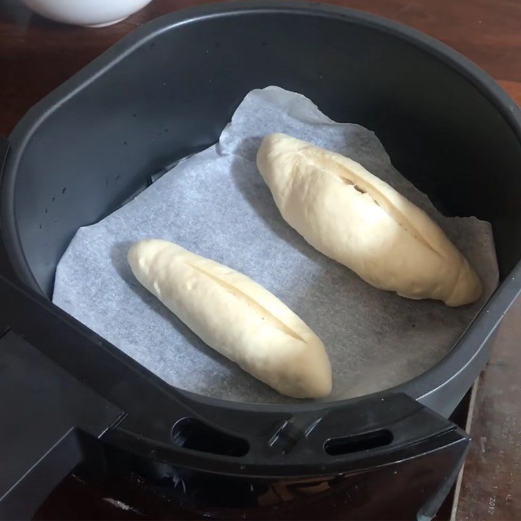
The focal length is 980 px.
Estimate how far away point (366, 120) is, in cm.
54.6
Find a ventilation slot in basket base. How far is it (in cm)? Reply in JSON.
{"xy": [207, 439], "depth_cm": 36.9}
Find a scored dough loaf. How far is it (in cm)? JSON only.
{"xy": [364, 223], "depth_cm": 49.3}
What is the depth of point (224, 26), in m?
0.519
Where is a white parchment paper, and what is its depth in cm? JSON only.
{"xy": [267, 256], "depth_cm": 52.1}
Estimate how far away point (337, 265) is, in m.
0.516
